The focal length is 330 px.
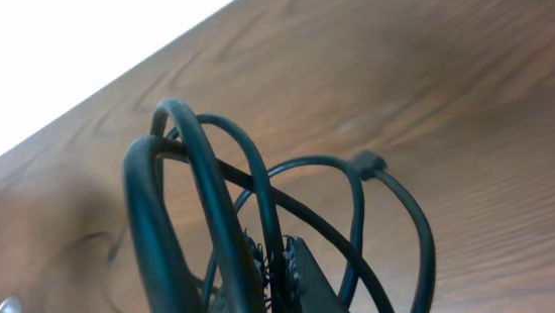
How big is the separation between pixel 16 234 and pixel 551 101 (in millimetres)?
918

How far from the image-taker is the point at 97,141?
62.8cm

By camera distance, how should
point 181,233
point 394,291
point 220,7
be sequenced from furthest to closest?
point 220,7
point 181,233
point 394,291

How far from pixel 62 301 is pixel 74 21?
1.564 ft

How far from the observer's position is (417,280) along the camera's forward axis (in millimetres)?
324

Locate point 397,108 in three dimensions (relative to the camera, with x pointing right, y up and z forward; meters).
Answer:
(0.136, 0.055, 0.375)

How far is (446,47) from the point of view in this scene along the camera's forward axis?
14.45 inches

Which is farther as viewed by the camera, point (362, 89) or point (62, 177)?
point (62, 177)

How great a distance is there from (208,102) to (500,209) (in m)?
0.400

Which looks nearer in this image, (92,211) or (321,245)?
(321,245)

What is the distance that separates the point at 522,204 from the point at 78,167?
70.2cm

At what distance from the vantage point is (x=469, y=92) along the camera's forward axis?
34.4 centimetres

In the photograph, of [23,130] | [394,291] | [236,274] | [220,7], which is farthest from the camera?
[23,130]

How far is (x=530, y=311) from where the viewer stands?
0.919 ft

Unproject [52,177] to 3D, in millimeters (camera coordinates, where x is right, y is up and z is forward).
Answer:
(-472, -44, 669)

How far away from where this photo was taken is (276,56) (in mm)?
474

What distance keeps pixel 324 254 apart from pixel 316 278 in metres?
0.315

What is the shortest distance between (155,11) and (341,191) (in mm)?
431

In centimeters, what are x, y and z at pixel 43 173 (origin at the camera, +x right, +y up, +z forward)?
(-50.9, -3.6, 69.1)

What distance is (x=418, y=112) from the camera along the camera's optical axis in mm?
363

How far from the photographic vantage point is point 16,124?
2.392 ft

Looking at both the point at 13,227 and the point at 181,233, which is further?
the point at 13,227

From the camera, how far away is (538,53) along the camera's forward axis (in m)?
0.325
